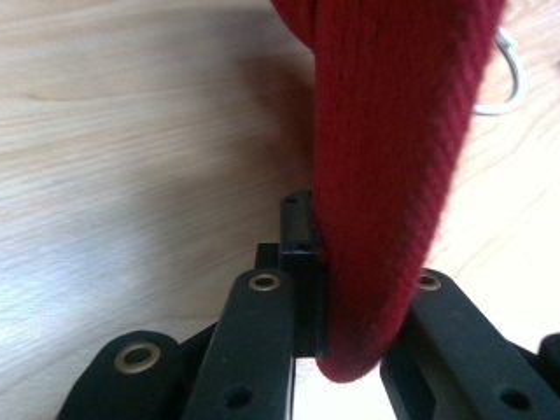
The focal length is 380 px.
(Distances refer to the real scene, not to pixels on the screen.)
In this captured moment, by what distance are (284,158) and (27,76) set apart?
0.11m

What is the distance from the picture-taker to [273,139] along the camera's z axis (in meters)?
0.18

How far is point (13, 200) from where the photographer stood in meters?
0.13

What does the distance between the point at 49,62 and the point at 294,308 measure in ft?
0.51

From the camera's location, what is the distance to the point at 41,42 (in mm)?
162

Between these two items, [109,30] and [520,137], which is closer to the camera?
[109,30]

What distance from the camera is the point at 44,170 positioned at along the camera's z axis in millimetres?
136

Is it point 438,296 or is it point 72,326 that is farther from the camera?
point 72,326

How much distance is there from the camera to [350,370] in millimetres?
83

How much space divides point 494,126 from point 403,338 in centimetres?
21.6

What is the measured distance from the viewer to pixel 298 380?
0.13 m

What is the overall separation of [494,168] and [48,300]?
22.6 centimetres

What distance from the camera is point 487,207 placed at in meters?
0.20

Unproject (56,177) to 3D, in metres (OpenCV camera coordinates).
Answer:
(-0.079, -0.011, 0.136)

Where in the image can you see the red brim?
[392, 175]

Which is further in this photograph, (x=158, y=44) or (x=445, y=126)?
(x=158, y=44)

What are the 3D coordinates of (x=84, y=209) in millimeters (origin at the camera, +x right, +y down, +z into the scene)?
(-68, 0, 133)

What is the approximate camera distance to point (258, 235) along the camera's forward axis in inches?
5.87
